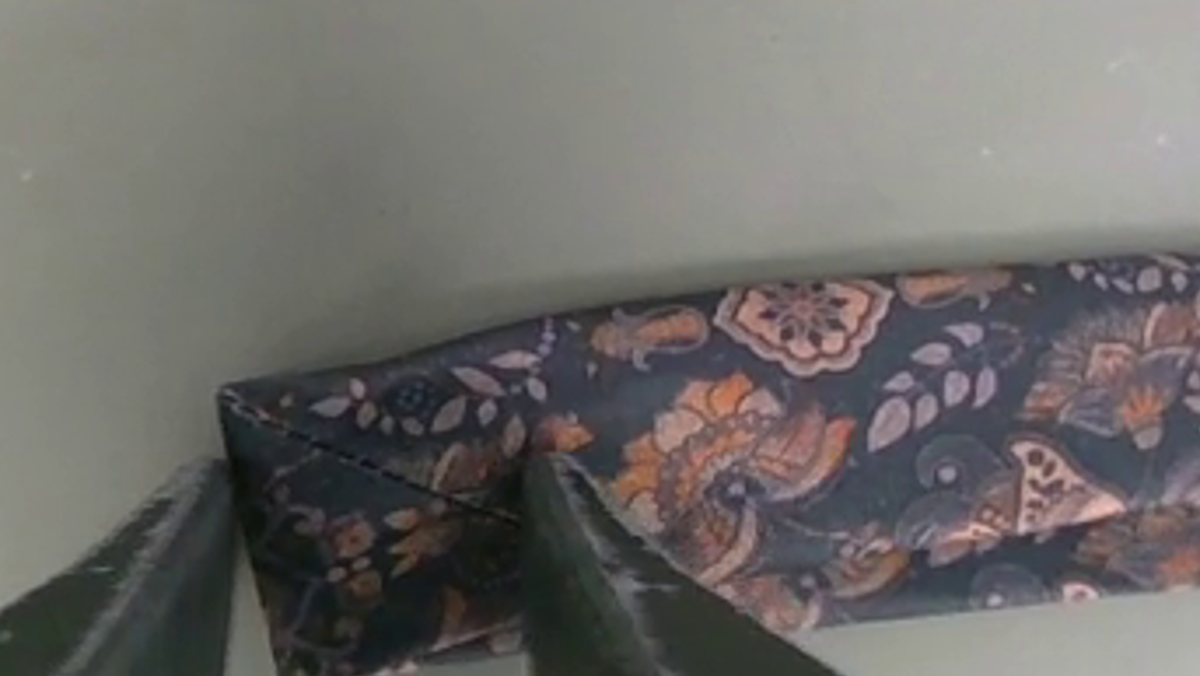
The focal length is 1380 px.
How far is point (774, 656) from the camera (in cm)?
9.3
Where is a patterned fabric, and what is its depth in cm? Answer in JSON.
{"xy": [848, 450], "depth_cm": 15.1}
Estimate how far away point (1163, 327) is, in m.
0.160
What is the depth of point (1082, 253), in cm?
17.3
